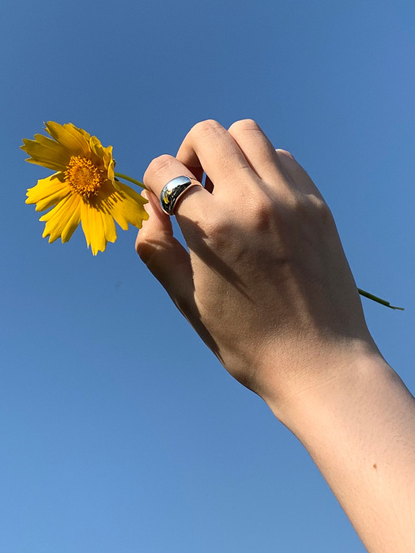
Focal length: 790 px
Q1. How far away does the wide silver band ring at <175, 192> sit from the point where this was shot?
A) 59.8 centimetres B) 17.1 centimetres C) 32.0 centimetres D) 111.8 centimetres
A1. C)

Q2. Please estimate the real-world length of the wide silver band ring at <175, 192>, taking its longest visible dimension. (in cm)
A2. 1.7 centimetres.

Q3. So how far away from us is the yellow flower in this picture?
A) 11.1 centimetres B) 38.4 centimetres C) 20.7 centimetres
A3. B)

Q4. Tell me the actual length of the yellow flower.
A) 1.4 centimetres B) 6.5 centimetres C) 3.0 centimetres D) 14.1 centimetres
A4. B)

